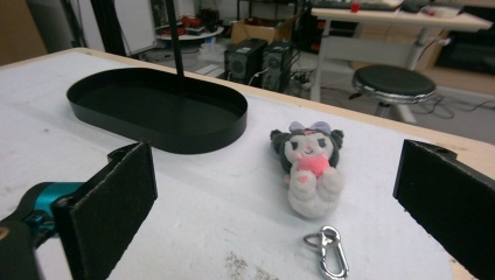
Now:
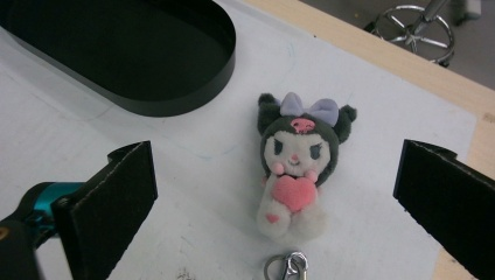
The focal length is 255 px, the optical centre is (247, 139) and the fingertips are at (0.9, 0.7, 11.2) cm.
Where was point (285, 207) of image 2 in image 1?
[310, 171]
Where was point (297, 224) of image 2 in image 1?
[322, 181]
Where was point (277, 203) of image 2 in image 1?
[303, 171]
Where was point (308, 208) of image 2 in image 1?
[328, 169]
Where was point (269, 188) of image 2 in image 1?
[294, 168]
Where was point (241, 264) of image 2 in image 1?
[281, 244]
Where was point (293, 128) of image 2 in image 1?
[302, 133]
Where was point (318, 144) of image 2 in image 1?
[322, 138]
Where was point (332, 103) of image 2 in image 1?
[325, 123]
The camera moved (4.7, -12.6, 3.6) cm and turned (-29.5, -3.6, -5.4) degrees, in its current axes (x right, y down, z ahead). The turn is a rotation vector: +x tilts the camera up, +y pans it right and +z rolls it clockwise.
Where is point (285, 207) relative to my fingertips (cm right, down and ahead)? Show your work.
Same point in image 1: (310, 171)
Lens distortion: small
With the camera's turn undone = (310, 171) rotated by (29.5, 3.6, 5.4) degrees = (336, 41)
Disparity in y = 41 - 207 = -166 px
Pixels from centre = 41 - 139 = -98 px
Depth = (focal length × move down - pixels from centre × move ahead) / disparity = (255 × (-12.6) - (-98) × 3.6) / (-166) = (-3213 - (-352.8)) / (-166) = -2860.2 / (-166) = 17.2 cm
Right of the camera = (x - centre x) × depth / focal length = (285 - 247) × 17.2 / 255 = 2.6 cm
Down from the camera = (y - centre y) × depth / focal length = (207 - 139) × 17.2 / 255 = 4.6 cm
From the fingertips = (right, down, depth) - fingertips = (2.6, 4.6, 17.2) - (0.9, 0.7, 11.2) = (1.7, 3.9, 6.0) cm
Between the fingers? no
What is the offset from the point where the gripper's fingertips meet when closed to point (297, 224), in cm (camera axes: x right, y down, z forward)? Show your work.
Same point in image 1: (322, 181)
Lens distortion: small
With the camera's turn undone = (322, 181) rotated by (29.5, 3.6, 5.4) degrees = (346, 54)
Disparity in y = 54 - 224 = -170 px
Pixels from centre = 54 - 139 = -85 px
Depth = (focal length × move down - pixels from centre × move ahead) / disparity = (255 × (-12.6) - (-85) × 3.6) / (-170) = (-3213 - (-306)) / (-170) = -2907 / (-170) = 17.1 cm
Right of the camera = (x - centre x) × depth / focal length = (297 - 247) × 17.1 / 255 = 3.4 cm
Down from the camera = (y - centre y) × depth / focal length = (224 - 139) × 17.1 / 255 = 5.7 cm
From the fingertips = (right, down, depth) - fingertips = (3.4, 5.7, 17.1) - (0.9, 0.7, 11.2) = (2.5, 5.0, 5.9) cm
Between the fingers? no
